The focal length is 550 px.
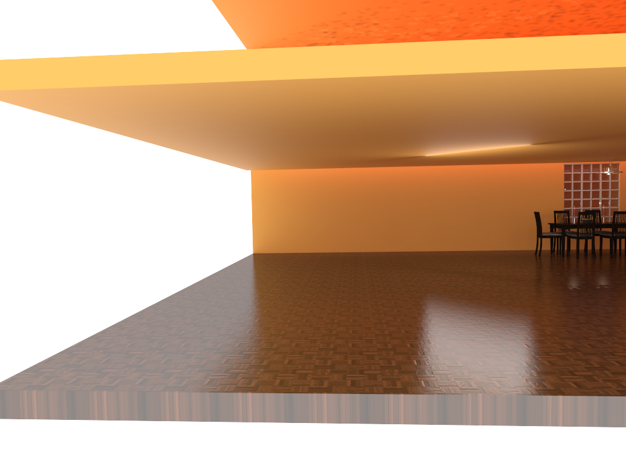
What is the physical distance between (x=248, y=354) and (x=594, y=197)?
9.49 meters

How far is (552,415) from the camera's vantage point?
9.64ft

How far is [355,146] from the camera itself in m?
6.66

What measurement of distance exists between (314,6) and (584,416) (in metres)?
7.64

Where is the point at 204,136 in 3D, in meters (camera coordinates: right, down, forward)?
(-1.05, -0.96, 5.33)

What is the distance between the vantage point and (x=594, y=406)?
2.92m

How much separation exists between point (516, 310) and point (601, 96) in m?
2.25

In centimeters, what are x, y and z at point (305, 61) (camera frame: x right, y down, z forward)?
(-4, -92, 292)

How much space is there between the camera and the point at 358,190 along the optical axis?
11.3 metres

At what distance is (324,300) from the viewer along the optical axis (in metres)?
5.86

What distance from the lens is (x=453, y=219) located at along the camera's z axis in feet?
36.7

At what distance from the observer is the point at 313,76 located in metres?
2.93

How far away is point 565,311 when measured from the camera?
16.6ft

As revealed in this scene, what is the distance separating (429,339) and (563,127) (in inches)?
101

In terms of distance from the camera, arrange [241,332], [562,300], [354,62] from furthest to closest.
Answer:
[562,300] → [241,332] → [354,62]

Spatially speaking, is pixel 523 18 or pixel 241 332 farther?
pixel 523 18

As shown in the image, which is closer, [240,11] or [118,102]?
[118,102]

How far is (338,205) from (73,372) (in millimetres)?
8244

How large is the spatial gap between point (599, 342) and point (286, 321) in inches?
97.6

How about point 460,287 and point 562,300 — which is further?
point 460,287

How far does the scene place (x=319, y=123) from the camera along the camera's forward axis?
4636 millimetres

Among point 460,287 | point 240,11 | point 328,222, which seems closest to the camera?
point 460,287

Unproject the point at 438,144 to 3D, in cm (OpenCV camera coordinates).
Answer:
(150, -108, 655)
